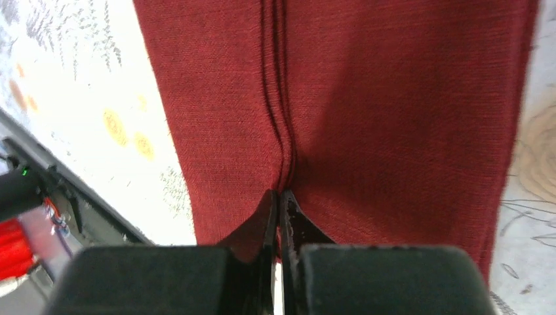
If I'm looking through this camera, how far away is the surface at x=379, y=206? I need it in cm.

Close to 12.4 cm.

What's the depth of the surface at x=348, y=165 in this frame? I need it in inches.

Roughly 4.9 in from the viewpoint.

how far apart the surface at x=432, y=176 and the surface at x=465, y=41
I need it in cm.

About 4.8 cm.

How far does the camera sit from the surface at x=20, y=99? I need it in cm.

34.7 cm, roughly.

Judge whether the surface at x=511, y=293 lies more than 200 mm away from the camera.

No

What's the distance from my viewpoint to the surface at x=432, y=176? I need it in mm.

Around 108 mm.

